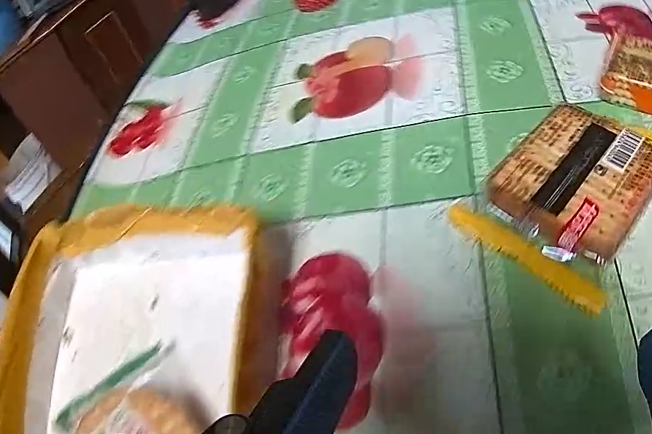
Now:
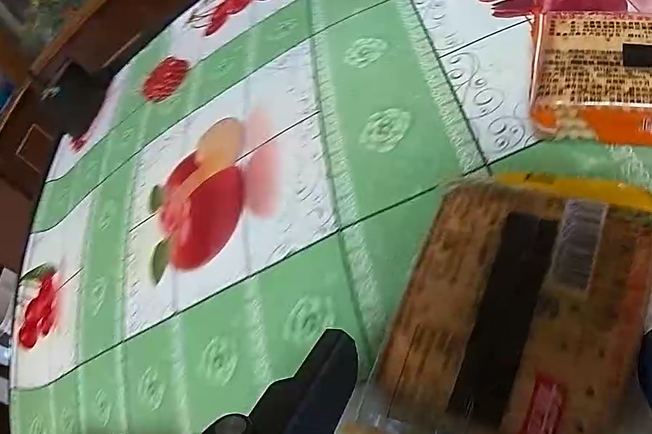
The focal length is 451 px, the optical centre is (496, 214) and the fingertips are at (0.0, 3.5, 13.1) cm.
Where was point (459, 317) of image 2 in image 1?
[550, 161]
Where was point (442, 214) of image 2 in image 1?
[553, 113]
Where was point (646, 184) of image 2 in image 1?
out of view
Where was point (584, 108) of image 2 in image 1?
[632, 84]
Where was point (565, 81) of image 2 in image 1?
[625, 67]
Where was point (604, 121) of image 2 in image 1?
[642, 95]
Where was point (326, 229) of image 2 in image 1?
[455, 112]
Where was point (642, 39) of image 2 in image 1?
out of view
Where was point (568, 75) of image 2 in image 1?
[627, 65]
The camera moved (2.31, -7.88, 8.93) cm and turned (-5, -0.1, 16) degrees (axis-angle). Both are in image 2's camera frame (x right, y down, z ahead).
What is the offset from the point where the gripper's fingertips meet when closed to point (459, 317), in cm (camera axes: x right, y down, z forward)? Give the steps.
In image 1: (550, 161)
Lens distortion: small
Corrected for the turn = (550, 161) rotated by (5, 0.1, -16) degrees = (529, 108)
Disparity in y = 108 - 317 = -209 px
Pixels from centre = 108 - 214 = -106 px
Depth = (focal length * move down - pixels from centre * move ahead) / disparity = (451 * (-7.88) - (-106) * 8.93) / (-209) = (-3553.88 - (-946.58)) / (-209) = -2607.3 / (-209) = 12.5 cm
Right of the camera = (x - centre x) * depth / focal length = (459 - 496) * 12.5 / 451 = -1.0 cm
Down from the camera = (y - centre y) * depth / focal length = (317 - 214) * 12.5 / 451 = 2.9 cm
From the fingertips = (right, down, depth) - fingertips = (-1.0, 2.9, 12.5) - (0.0, 3.5, 13.1) = (-1.0, -0.6, -0.6) cm
Is that point where the fingertips would close? yes
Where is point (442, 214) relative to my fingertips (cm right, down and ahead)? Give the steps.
In image 1: (553, 113)
Lens distortion: small
Corrected for the turn = (553, 113) rotated by (5, 0.1, -16) degrees = (519, 59)
Disparity in y = 59 - 214 = -155 px
Pixels from centre = 59 - 214 = -155 px
Depth = (focal length * move down - pixels from centre * move ahead) / disparity = (451 * (-7.88) - (-155) * 8.93) / (-155) = (-3553.88 - (-1384.15)) / (-155) = -2169.73 / (-155) = 14.0 cm
Right of the camera = (x - centre x) * depth / focal length = (442 - 496) * 14.0 / 451 = -1.7 cm
Down from the camera = (y - centre y) * depth / focal length = (214 - 214) * 14.0 / 451 = 0.0 cm
From the fingertips = (right, down, depth) - fingertips = (-1.7, 0.0, 14.0) - (0.0, 3.5, 13.1) = (-1.7, -3.5, 0.9) cm
Is that point where the fingertips would close? no
